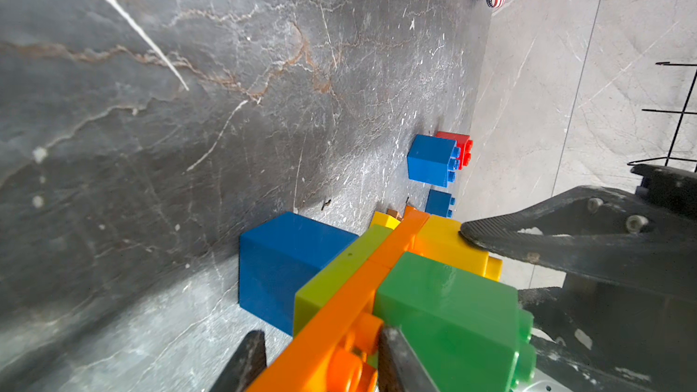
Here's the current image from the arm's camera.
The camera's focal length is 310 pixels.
Suppose I mirror this picture across its vertical axis. Would the green brick at (466, 326) then appear on the right or left?
Answer: left
If this were one lens of a stereo pair, which would show the larger disparity between left and right images: the small yellow lego brick at (440, 245) or the green brick at (466, 326)?
Answer: the green brick
To push the green brick at (466, 326) off the nearer of the photo's left and right edges, which side of it do I poke, right or left?
Answer: left
